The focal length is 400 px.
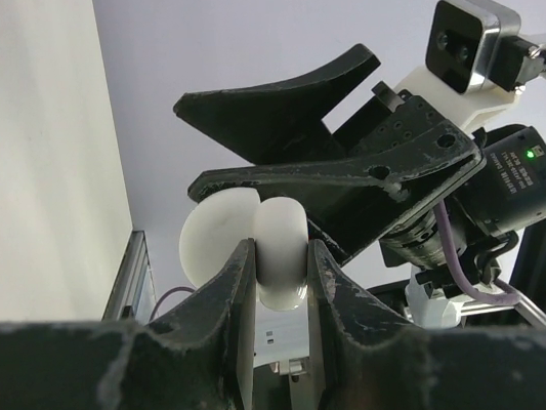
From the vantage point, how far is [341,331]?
0.068 m

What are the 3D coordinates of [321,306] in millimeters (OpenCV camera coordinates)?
(10, 22, 87)

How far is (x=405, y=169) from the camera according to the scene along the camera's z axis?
0.568 feet

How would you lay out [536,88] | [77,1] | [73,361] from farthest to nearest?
[536,88], [77,1], [73,361]

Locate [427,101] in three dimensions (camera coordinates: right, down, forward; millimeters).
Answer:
(88, -59, 223)

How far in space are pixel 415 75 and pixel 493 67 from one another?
0.158 ft

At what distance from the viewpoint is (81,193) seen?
18.77 inches

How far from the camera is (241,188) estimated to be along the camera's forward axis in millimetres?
169

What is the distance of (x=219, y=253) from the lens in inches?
6.13

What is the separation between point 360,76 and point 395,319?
189mm

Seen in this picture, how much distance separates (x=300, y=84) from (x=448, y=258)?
0.142m

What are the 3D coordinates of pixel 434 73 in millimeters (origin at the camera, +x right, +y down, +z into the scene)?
(95, -78, 229)

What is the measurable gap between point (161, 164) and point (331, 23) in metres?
0.407

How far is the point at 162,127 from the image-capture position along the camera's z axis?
28.97 inches

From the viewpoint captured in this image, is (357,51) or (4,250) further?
(4,250)

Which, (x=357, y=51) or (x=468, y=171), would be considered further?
(x=357, y=51)

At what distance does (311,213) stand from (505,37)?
13.0 centimetres

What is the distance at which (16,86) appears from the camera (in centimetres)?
33.5

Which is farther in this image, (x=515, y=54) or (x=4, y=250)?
(x=4, y=250)

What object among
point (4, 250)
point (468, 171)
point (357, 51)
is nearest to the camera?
point (468, 171)

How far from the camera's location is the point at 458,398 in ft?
0.101

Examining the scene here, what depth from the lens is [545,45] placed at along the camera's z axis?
18.5 centimetres
